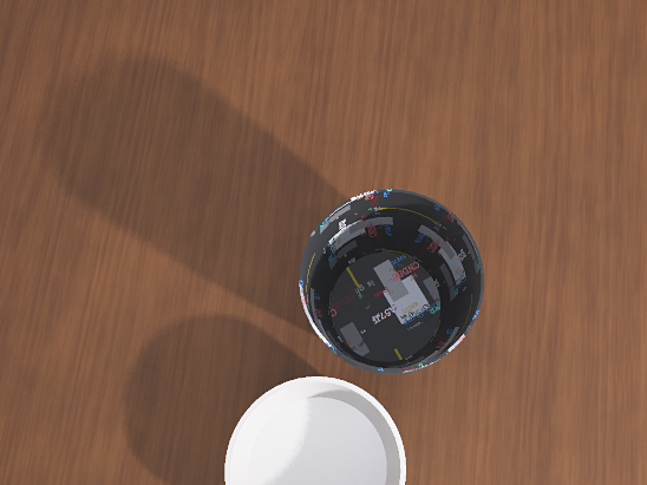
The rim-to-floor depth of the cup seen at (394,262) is 7.9 centimetres.
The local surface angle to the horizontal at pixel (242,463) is 76 deg.
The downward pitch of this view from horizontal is 76 deg.
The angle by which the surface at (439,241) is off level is 82 deg.
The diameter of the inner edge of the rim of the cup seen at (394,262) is 8.2 centimetres.
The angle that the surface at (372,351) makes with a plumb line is 90 deg.
